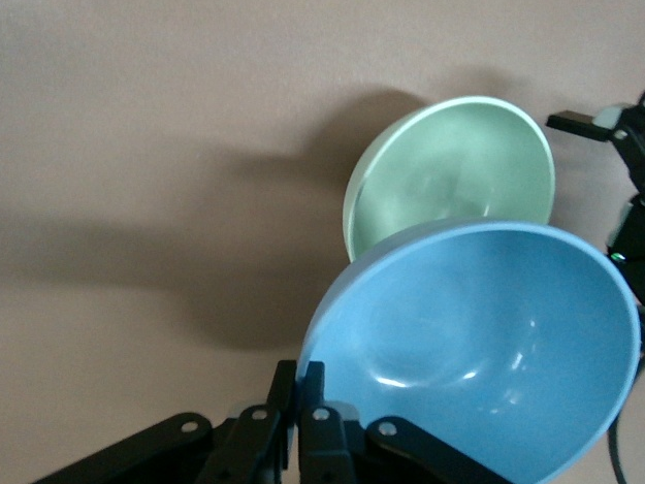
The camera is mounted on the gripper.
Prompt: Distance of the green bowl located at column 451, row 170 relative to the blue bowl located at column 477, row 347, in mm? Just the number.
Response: 116

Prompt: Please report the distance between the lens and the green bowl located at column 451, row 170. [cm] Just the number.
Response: 26.0

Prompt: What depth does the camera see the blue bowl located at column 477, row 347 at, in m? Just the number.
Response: 0.200

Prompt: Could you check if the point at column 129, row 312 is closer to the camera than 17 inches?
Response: yep

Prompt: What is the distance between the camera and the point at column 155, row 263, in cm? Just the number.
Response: 24.1

